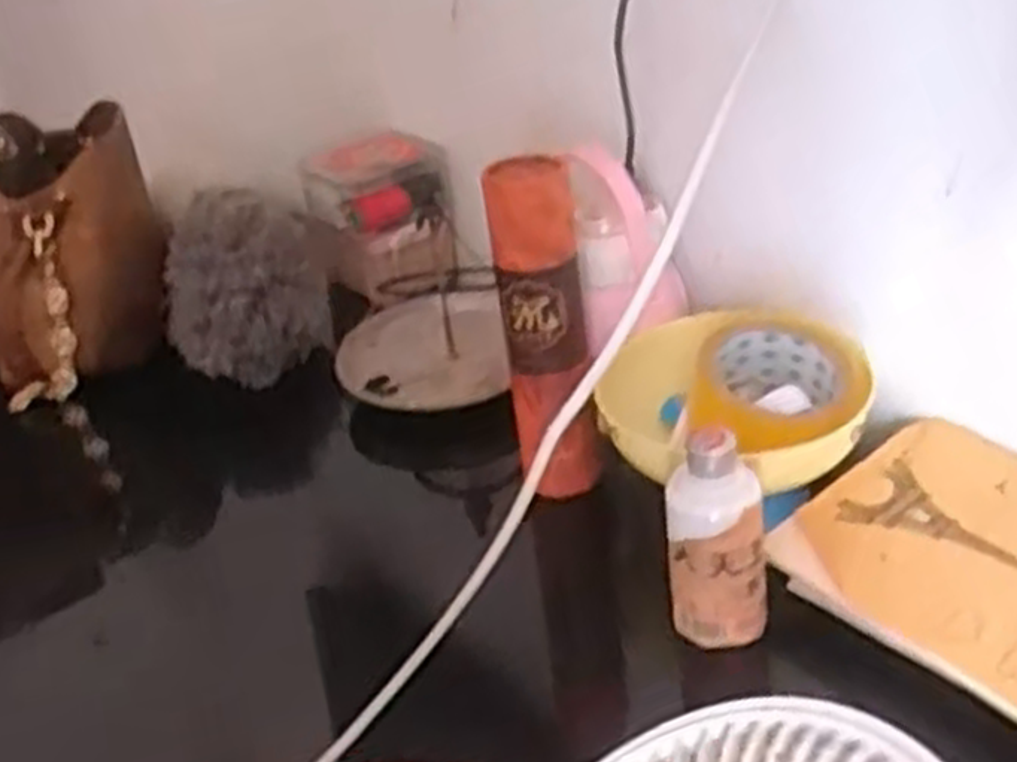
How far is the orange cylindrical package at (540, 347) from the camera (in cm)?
74.8
